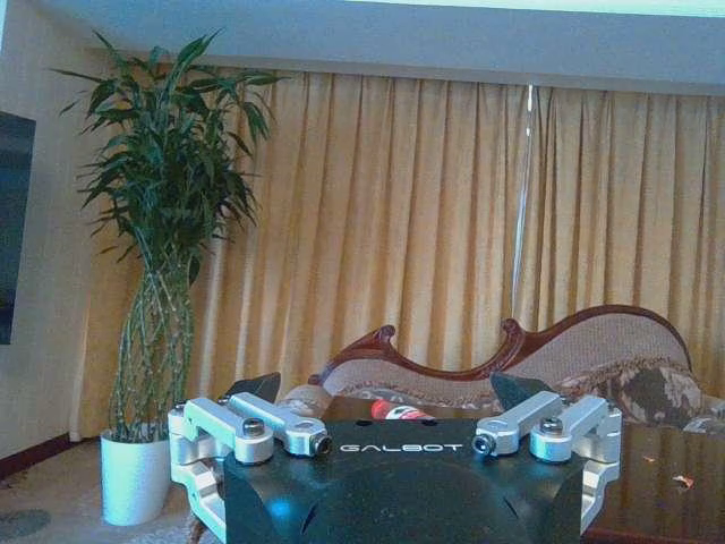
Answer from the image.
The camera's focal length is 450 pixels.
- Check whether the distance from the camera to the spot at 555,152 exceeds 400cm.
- Nope.
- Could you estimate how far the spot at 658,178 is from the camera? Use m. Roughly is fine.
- Approx. 2.56m.
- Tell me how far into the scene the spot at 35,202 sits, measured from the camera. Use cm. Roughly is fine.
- Approx. 217cm.
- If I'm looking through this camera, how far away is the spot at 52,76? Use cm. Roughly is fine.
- Approx. 215cm.
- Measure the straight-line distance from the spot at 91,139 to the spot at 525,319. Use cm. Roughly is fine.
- Approx. 265cm.
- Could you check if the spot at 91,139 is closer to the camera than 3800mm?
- Yep.
